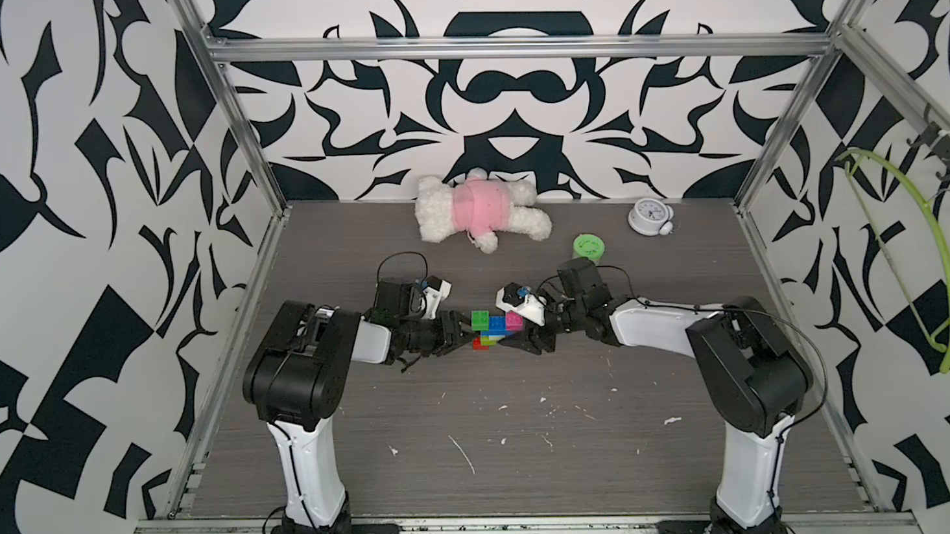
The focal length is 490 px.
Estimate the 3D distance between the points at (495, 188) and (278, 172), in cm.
53.9
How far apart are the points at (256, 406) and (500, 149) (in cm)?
80.3
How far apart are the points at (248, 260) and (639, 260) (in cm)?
91.5
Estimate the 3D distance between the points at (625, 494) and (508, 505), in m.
0.20
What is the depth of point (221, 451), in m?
0.86
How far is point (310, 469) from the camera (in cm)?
58.2
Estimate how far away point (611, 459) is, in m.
0.84
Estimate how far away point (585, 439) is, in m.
0.87
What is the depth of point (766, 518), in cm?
64.8
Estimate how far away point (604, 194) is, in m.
1.27
